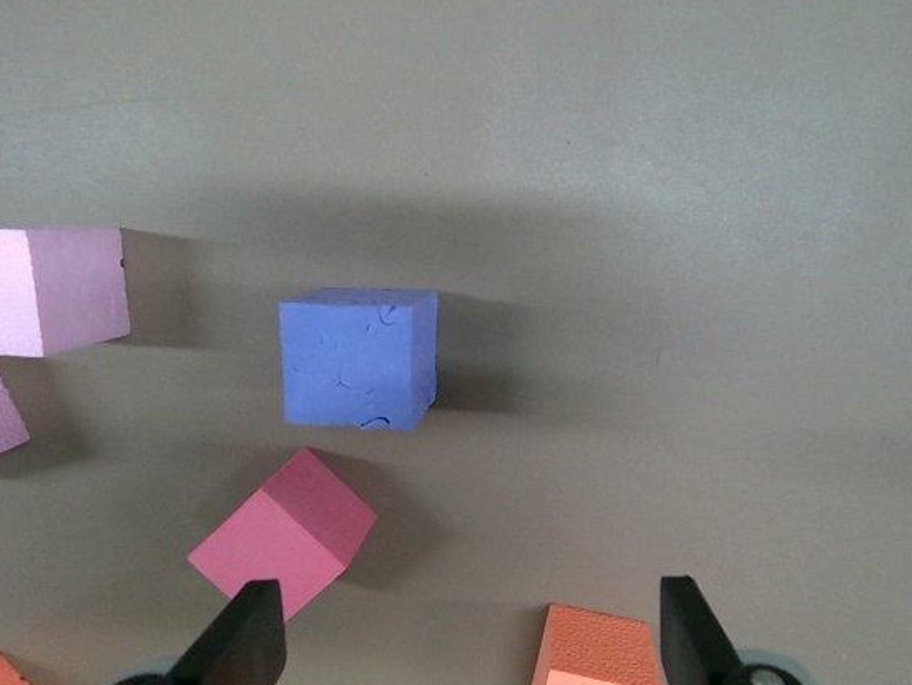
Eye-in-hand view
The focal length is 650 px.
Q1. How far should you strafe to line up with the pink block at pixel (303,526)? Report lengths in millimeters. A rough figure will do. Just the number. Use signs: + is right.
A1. -93

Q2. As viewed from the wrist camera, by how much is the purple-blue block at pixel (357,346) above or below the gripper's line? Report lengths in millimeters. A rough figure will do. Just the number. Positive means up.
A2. 47

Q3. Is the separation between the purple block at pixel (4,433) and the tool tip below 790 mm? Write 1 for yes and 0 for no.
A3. 1

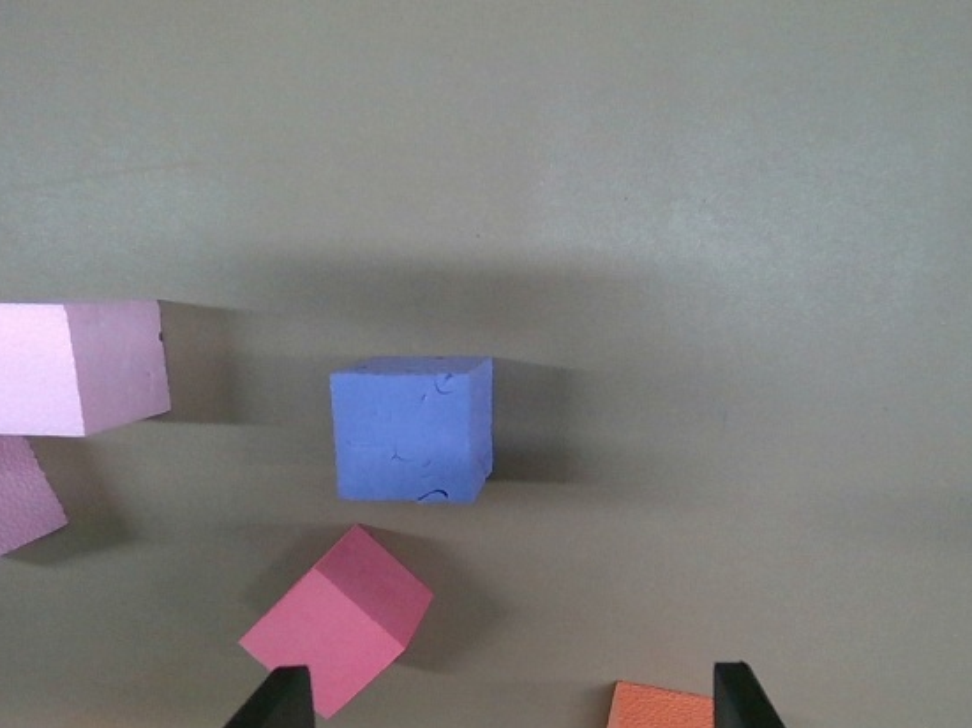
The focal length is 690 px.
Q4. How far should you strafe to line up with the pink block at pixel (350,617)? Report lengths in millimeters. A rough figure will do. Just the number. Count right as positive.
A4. -87

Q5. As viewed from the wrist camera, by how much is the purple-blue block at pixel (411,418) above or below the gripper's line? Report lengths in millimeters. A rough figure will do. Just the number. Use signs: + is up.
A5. 47

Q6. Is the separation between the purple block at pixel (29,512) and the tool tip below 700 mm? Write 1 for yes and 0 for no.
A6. 1

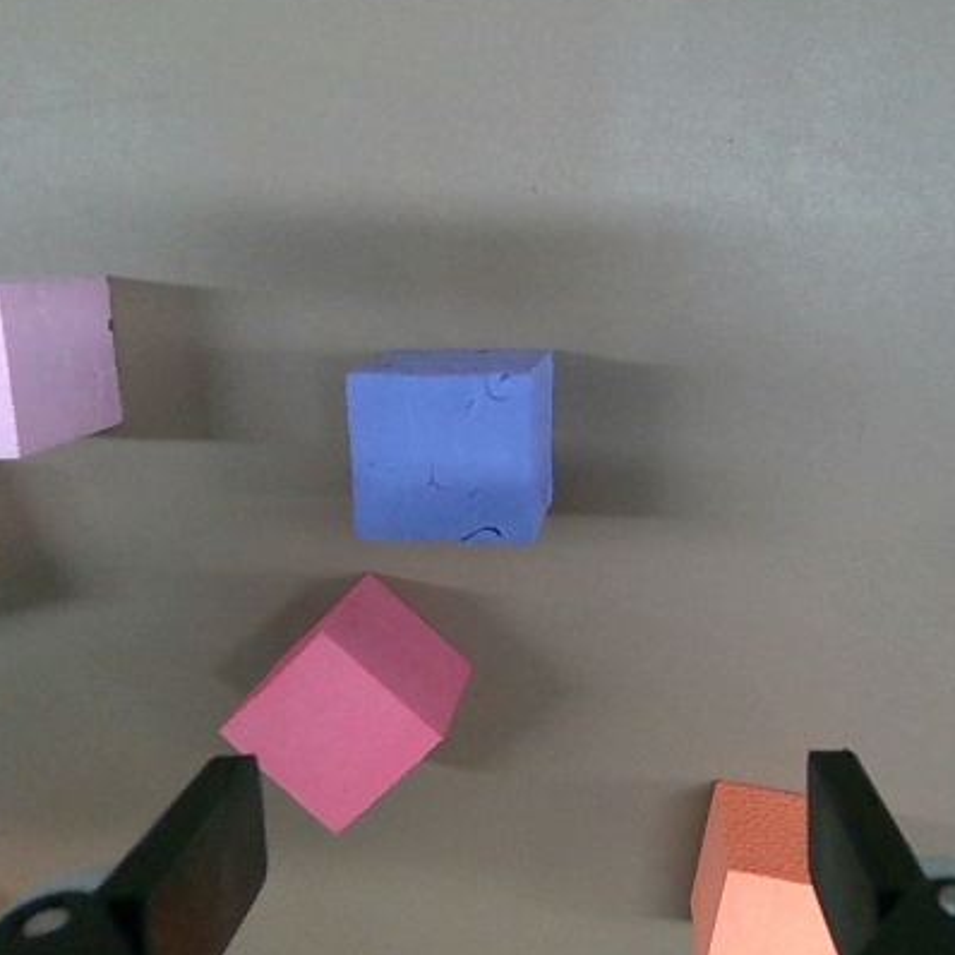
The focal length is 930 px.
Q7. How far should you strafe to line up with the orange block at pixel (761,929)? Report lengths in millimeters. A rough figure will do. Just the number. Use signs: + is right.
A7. 74

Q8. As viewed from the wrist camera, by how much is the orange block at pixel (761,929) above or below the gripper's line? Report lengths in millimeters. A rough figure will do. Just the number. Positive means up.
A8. -147

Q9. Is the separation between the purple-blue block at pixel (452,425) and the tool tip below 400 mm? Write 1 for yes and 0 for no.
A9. 1

